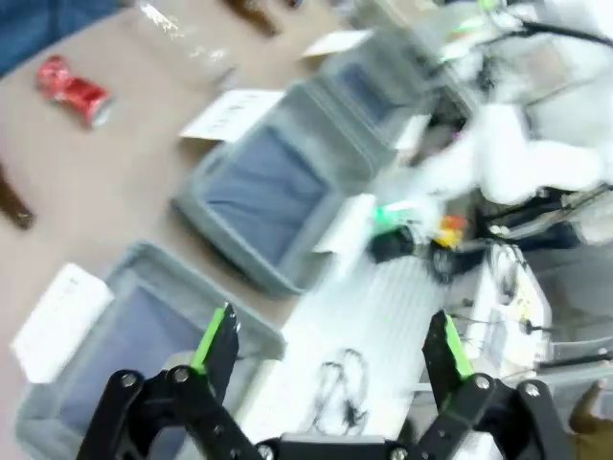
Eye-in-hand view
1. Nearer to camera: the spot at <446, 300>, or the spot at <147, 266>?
The spot at <147, 266> is closer.
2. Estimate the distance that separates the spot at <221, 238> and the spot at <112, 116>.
My estimate is 0.259 metres.
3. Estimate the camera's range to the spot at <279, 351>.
0.394 metres or so.
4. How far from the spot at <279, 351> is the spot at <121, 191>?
Around 0.300 metres.
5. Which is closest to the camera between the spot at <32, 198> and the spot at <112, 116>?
The spot at <32, 198> is the nearer one.
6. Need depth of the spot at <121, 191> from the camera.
0.429 metres, roughly.
